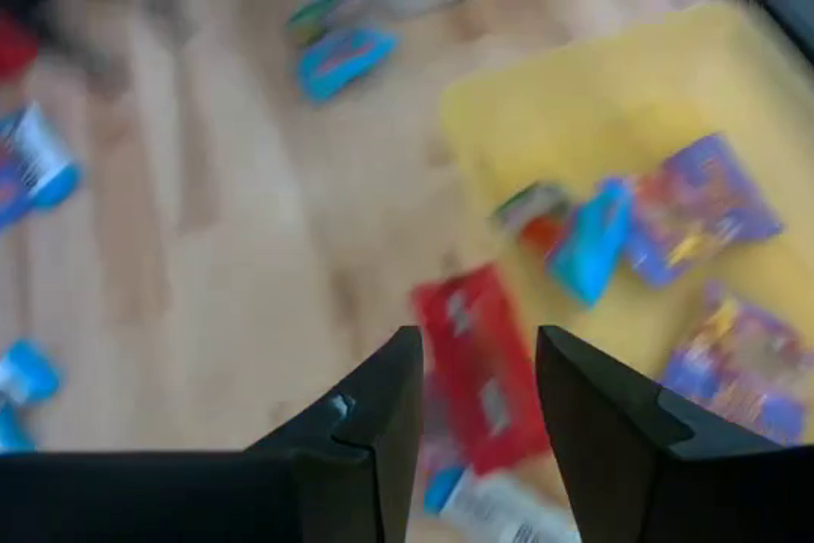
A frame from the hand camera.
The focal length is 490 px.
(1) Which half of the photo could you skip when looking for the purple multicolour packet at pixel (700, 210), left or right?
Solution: left
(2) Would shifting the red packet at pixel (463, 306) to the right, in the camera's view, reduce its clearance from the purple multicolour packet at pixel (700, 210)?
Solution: yes
